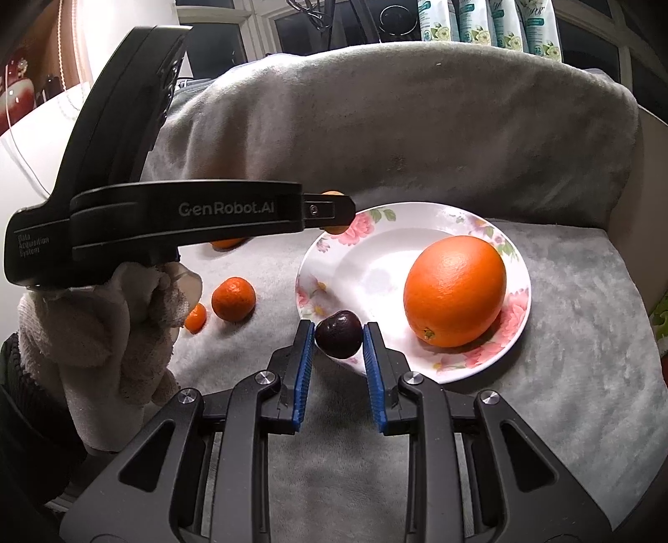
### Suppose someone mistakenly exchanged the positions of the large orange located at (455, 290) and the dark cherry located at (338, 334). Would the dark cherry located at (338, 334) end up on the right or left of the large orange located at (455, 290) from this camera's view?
Right.

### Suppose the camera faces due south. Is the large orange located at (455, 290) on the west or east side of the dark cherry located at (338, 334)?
West.

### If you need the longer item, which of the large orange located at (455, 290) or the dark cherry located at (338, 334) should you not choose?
The dark cherry.

